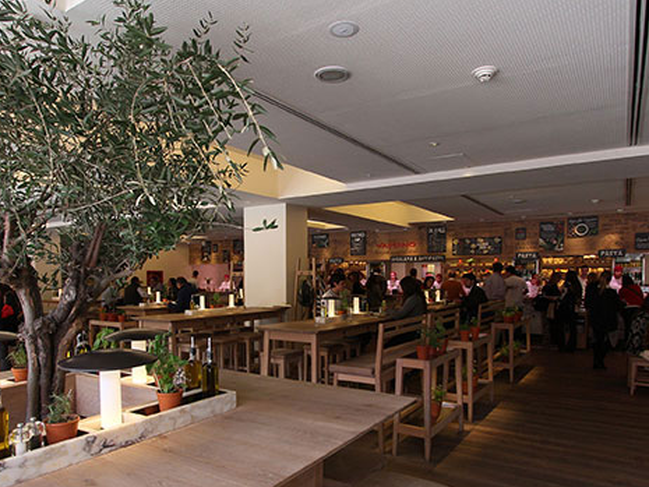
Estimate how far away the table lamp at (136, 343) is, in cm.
212.5
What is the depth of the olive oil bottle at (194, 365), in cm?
215.8
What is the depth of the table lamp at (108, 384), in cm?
167.2
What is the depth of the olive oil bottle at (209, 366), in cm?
211.7
